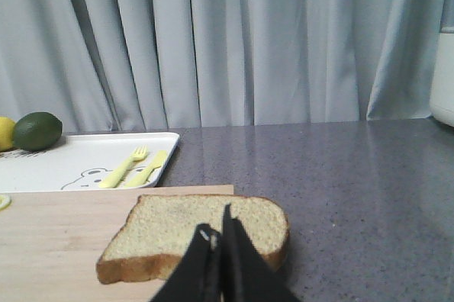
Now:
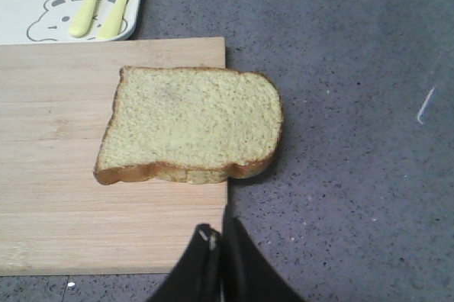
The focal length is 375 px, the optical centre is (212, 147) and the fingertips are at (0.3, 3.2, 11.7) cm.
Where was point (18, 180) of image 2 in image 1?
[17, 280]
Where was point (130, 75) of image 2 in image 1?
[146, 200]
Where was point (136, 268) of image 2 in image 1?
out of view
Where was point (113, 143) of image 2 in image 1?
[121, 242]
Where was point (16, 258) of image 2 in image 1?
out of view
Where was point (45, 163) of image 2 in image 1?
[48, 268]
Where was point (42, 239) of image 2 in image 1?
out of view
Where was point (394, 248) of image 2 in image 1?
out of view
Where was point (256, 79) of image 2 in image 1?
[262, 201]
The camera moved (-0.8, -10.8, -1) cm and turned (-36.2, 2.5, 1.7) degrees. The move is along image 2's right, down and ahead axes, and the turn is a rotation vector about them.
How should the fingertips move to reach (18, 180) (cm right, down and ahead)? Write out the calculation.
Same point in image 1: (17, 280)
Lens distortion: small
Without the rotation = (17, 280) rotated by (36.2, -2.5, -1.7) degrees = (0, 41)
Disparity in y = 41 - 180 = -139 px
Pixels from centre = 41 - 147 = -106 px
Depth = (focal length * move down - pixels from centre * move ahead) / disparity = (375 * (-10.8) - (-106) * (-1)) / (-139) = (-4050 - 106) / (-139) = -4156 / (-139) = 29.9 cm
Right of the camera ≈ -15.3 cm
Down from the camera ≈ 2.6 cm
Offset = (right, down, depth) - fingertips = (-15.3, 2.6, 29.9) - (0.3, 3.2, 11.7) = (-15.6, -0.6, 18.2) cm
Between the fingers? no
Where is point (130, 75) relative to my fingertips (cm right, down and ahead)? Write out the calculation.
Same point in image 1: (146, 200)
Lens distortion: small
Without the rotation = (146, 200) rotated by (36.2, -2.5, -1.7) degrees = (117, -52)
Disparity in y = -52 - 75 = -127 px
Pixels from centre = -52 - 147 = -199 px
Depth = (focal length * move down - pixels from centre * move ahead) / disparity = (375 * (-10.8) - (-199) * (-1)) / (-127) = (-4050 - 199) / (-127) = -4249 / (-127) = 33.5 cm
Right of the camera = (x - centre x) * depth / focal length = (130 - 212) * 33.5 / 375 = -7.3 cm
Down from the camera = (y - centre y) * depth / focal length = (75 - 147) * 33.5 / 375 = -6.4 cm
Offset = (right, down, depth) - fingertips = (-7.3, -6.4, 33.5) - (0.3, 3.2, 11.7) = (-7.6, -9.6, 21.8) cm
Between the fingers? no
